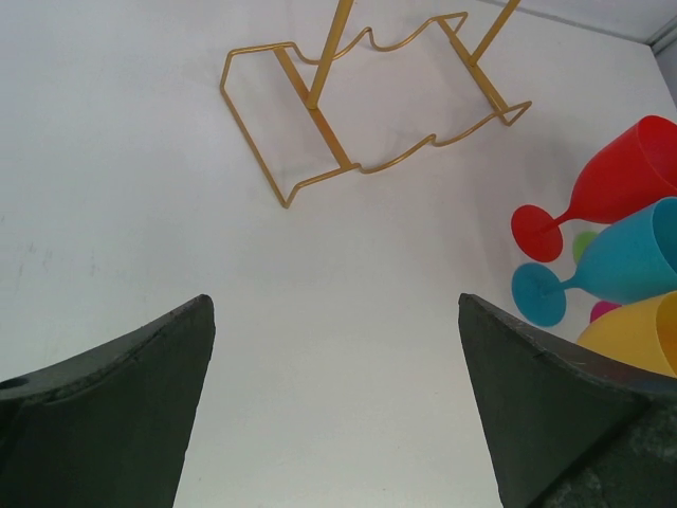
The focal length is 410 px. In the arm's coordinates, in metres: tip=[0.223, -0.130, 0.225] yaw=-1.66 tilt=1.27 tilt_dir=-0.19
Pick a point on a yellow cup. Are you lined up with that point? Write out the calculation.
Yellow cup: pixel (636, 333)
Going straight down, the gripper lands at: (257, 369)
Error right in the picture ≈ 0.244 m
Error up in the picture ≈ 0.015 m
Picture right, in the arm's axes = (cos(yaw), sin(yaw)) = (cos(-1.66), sin(-1.66)) = (-0.089, -0.996)
Picture up, in the arm's axes = (-sin(yaw), cos(yaw)) = (0.996, -0.089)
Move = error right * picture right + error up * picture up = 0.244 * (-0.089, -0.996) + 0.015 * (0.996, -0.089) = (-0.007, -0.244) m
Goal = tip + move = (0.223, -0.130) + (-0.007, -0.244) = (0.216, -0.374) m
Distance to move = sqrt((-0.007)^2 + (-0.244)^2) = 0.244 m
Lined up (within 0.02 m)? 0.244 >= 0.02, so no
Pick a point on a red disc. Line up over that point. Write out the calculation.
Red disc: pixel (542, 242)
Going straight down, the gripper lands at: (257, 369)
Error right in the picture ≈ 0.327 m
Error up in the picture ≈ 0.155 m
Picture right, in the arm's axes = (cos(yaw), sin(yaw)) = (cos(-1.66), sin(-1.66)) = (-0.089, -0.996)
Picture up, in the arm's axes = (-sin(yaw), cos(yaw)) = (0.996, -0.089)
Move = error right * picture right + error up * picture up = 0.327 * (-0.089, -0.996) + 0.155 * (0.996, -0.089) = (0.125, -0.339) m
Goal = tip + move = (0.223, -0.130) + (0.125, -0.339) = (0.348, -0.469) m
Distance to move = sqrt(0.125^2 + (-0.339)^2) = 0.361 m
Lined up before the move (within 0.02 m)? 0.361 >= 0.02, so no
